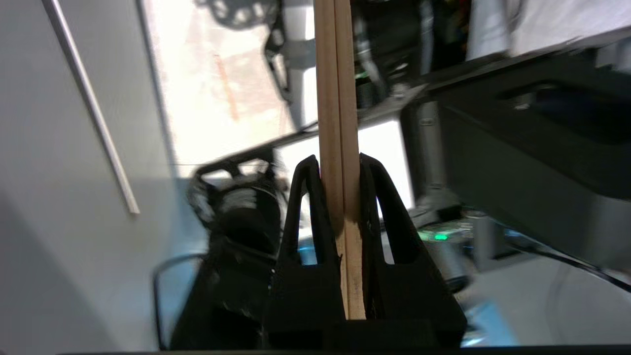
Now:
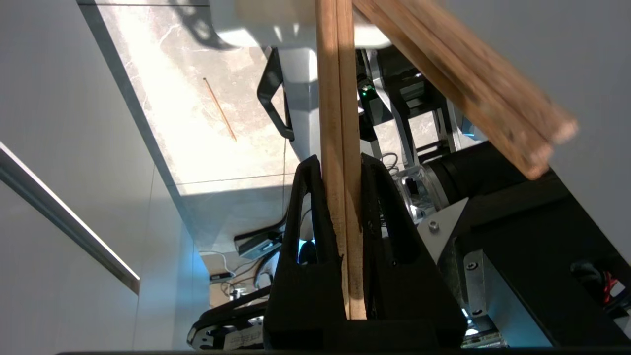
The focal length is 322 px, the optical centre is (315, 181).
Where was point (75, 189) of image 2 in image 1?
[101, 92]
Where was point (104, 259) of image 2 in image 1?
[112, 165]
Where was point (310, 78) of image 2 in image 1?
[308, 36]
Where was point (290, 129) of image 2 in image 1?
[288, 92]
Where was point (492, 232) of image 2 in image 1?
[443, 91]
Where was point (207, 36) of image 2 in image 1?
[224, 16]
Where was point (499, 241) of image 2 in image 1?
[447, 93]
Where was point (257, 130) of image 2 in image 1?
[258, 114]
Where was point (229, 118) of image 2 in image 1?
[234, 98]
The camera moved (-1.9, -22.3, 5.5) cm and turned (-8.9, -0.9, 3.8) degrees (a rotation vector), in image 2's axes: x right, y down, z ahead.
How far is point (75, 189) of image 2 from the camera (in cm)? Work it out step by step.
Match in image 1: (101, 92)
Lens distortion: small
Without the rotation = (101, 92) rotated by (8.9, 0.9, -3.8) degrees = (90, 52)
Shift in y = 52 − 189 = -137 px
Pixels from centre = 52 − 181 = -129 px
Depth = (focal length × move down − pixels from centre × move ahead) ÷ shift = (322 × (-22.3) − (-129) × 5.5) ÷ (-137) = (-7180.6 − (-709.5)) ÷ (-137) = -6471.1 ÷ (-137) = 47.2 cm
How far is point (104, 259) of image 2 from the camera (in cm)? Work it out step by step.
Match in image 1: (112, 165)
Lens distortion: small
Without the rotation = (112, 165) rotated by (8.9, 0.9, -3.8) degrees = (113, 128)
Shift in y = 128 − 259 = -131 px
Pixels from centre = 128 − 181 = -53 px
Depth = (focal length × move down − pixels from centre × move ahead) ÷ shift = (322 × (-22.3) − (-53) × 5.5) ÷ (-131) = (-7180.6 − (-291.5)) ÷ (-131) = -6889.1 ÷ (-131) = 52.6 cm
